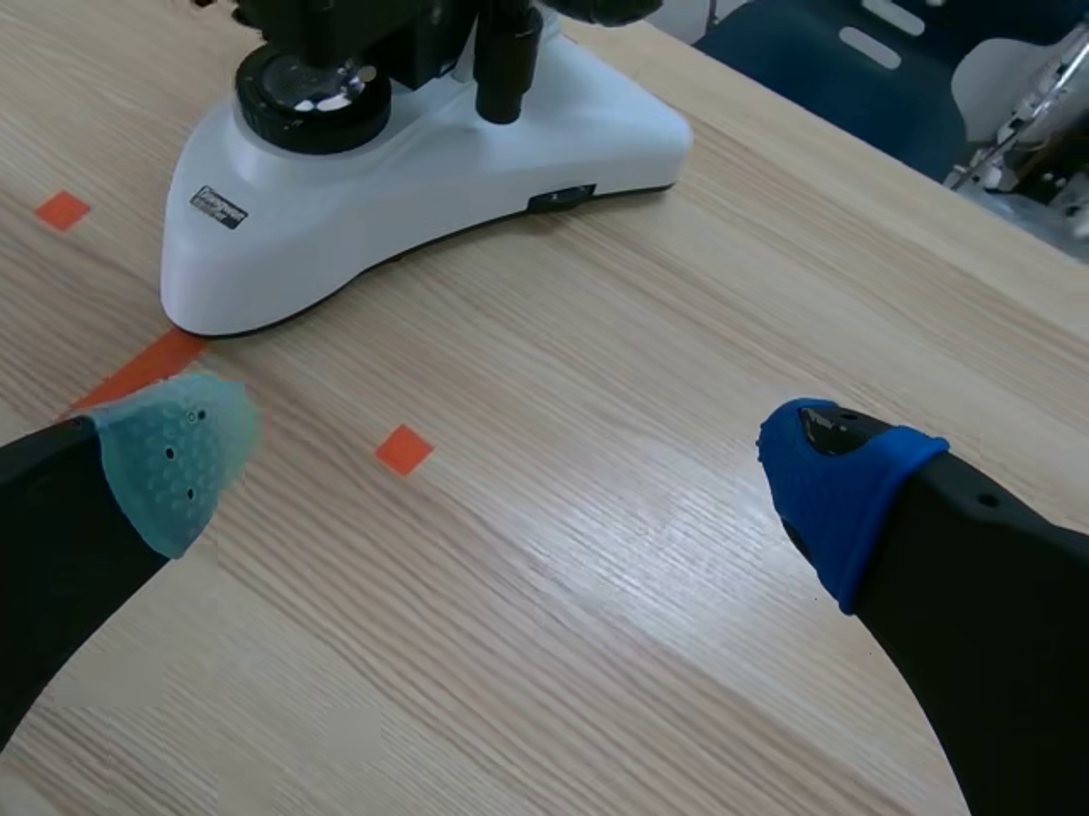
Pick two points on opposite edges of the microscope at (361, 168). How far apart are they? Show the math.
Physical size: about 26.4 cm
Endpoints: (177, 168), (679, 168)
Apparent size = 679 - 177 = 502 px
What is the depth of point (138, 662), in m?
0.24
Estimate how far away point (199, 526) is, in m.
0.10
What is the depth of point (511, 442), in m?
0.32
